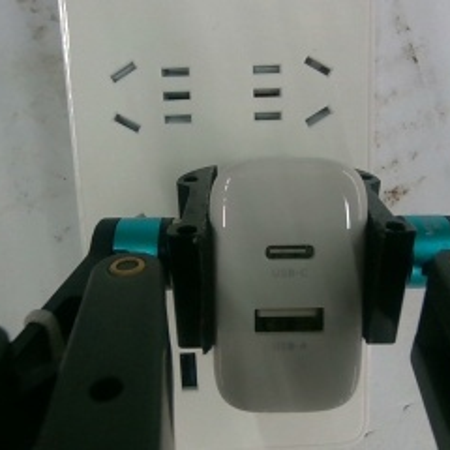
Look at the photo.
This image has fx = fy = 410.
> A hand sweeping in sideways from the left side of the frame would come level with which one first, the white power strip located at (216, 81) or the white charger?
The white power strip.
> If I put my fingers on the right side of the white charger, from the camera's view, are they between the white charger and the white power strip?
No.
